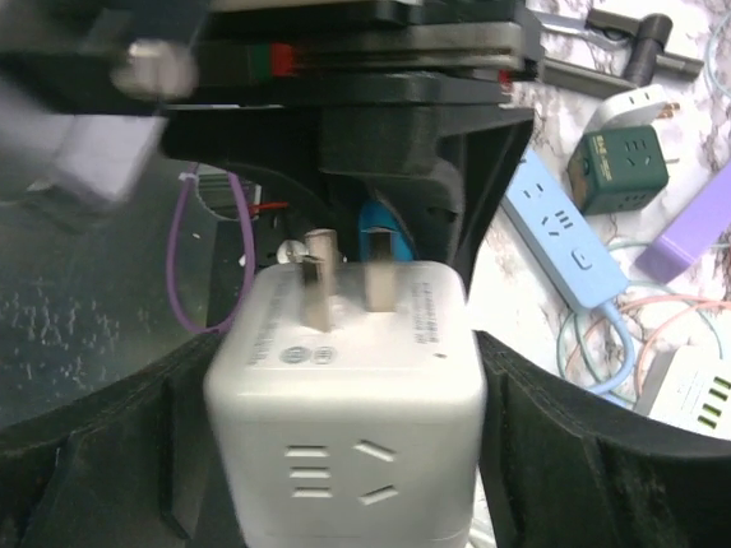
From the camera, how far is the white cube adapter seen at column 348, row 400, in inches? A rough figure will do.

~4 inches.

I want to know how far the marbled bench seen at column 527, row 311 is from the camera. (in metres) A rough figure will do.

~0.43 metres.

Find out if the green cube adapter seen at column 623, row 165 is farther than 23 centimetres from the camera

Yes.

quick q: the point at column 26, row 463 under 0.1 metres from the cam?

Yes.

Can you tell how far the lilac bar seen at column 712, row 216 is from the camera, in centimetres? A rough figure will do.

~38 centimetres.

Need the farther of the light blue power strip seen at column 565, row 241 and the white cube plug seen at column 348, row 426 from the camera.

The light blue power strip.

